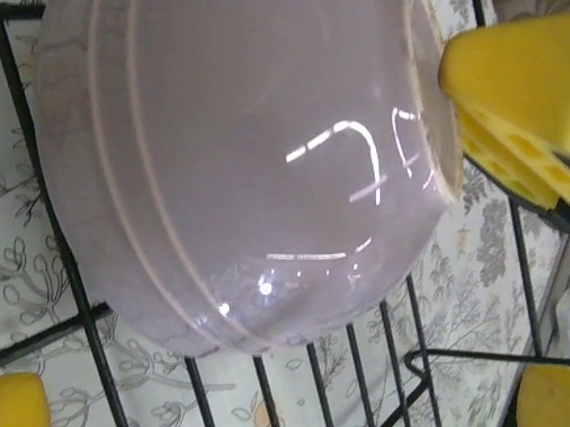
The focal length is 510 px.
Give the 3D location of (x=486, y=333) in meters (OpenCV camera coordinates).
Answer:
(0.144, 0.085, 0.368)

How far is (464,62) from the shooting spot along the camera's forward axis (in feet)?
0.425

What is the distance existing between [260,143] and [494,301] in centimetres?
33.9

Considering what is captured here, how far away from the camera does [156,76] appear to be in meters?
0.089

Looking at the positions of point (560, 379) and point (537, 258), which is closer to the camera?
point (560, 379)

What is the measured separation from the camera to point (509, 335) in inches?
15.66

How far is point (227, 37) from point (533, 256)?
16.77 inches

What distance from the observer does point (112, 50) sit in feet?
0.293

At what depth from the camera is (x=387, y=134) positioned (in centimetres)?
9.9

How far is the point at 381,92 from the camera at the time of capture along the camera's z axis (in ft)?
0.322

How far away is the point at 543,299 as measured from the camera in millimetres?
457

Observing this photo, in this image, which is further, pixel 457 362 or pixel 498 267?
pixel 498 267

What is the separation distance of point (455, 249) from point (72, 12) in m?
0.294

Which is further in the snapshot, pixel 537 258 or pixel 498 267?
pixel 537 258

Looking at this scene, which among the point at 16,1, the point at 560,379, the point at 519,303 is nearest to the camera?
the point at 560,379

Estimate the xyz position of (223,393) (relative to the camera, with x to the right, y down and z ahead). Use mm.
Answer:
(-24, 68, 194)

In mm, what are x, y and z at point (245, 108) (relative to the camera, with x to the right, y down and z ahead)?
(-7, -19, 90)

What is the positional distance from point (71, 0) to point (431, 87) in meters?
0.081

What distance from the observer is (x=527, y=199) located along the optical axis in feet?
0.548

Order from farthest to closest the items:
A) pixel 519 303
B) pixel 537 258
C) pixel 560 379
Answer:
pixel 537 258 → pixel 519 303 → pixel 560 379

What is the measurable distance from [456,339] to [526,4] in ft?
1.007

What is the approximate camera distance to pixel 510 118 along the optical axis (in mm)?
122

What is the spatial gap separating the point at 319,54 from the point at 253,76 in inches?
0.53
